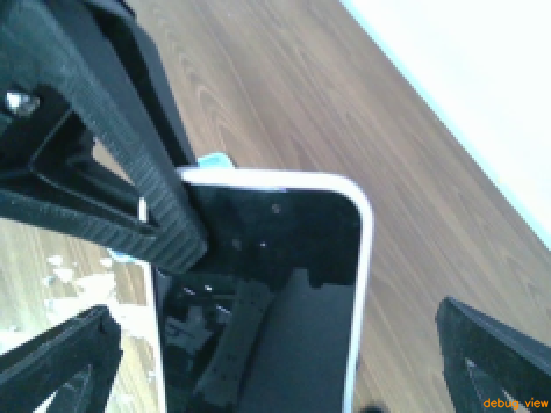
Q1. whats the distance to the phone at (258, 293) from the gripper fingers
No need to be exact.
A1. 0.02 meters.

